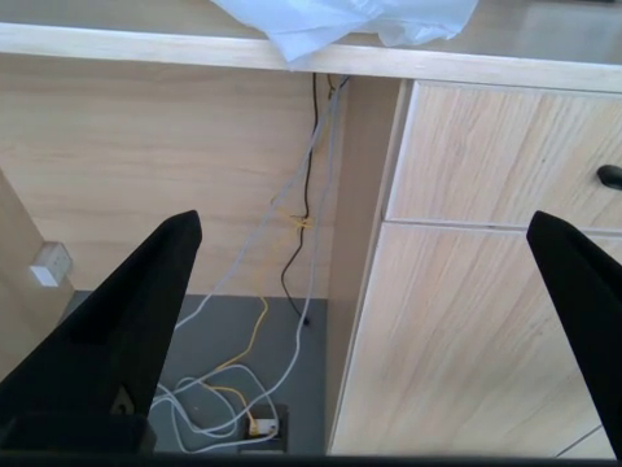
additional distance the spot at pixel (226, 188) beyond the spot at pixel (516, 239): 25.2 inches
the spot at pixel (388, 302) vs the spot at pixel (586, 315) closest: the spot at pixel (586, 315)
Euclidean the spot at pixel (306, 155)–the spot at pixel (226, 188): 8.6 inches
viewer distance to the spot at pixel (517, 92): 12.2 inches
